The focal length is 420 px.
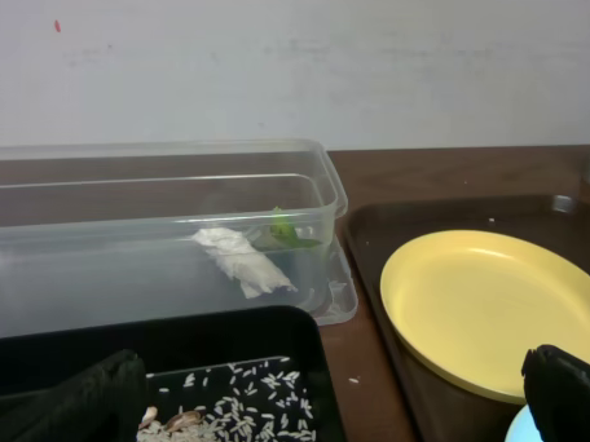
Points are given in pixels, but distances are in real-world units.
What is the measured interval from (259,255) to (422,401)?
0.144 metres

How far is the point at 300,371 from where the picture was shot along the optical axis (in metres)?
0.283

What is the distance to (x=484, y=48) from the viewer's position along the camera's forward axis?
1.837ft

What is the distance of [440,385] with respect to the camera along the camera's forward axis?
10.80 inches

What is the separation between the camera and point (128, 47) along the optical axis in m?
0.525

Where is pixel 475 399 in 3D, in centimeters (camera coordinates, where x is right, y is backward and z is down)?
(11.8, -26.4, 11.8)

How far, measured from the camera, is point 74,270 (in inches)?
11.42

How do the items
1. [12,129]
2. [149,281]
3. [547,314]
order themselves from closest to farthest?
1. [149,281]
2. [547,314]
3. [12,129]

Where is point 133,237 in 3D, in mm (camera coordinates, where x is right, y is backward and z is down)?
(-98, -268, 10)

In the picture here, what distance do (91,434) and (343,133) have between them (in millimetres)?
560

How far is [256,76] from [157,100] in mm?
132

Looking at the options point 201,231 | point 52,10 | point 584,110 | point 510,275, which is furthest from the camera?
point 584,110

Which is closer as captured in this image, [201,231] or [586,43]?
[201,231]

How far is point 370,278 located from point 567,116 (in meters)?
0.494

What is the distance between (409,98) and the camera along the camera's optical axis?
1.926 feet

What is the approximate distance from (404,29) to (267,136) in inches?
9.15

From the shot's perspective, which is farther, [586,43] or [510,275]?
[586,43]

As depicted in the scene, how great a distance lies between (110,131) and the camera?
1.885 ft

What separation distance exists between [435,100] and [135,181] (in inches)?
16.76

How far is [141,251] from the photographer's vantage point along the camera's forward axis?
0.914ft

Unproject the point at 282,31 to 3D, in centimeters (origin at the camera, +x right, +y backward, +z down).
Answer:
(-1.4, -53.0, -23.8)

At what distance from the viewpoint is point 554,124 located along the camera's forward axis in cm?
62.8
